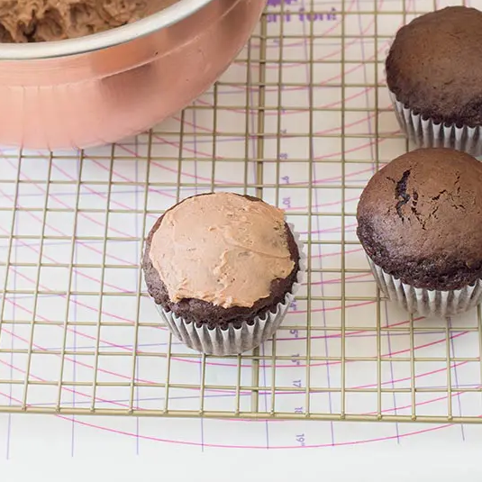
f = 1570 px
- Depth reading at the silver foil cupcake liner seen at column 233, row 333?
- about 74.7 centimeters
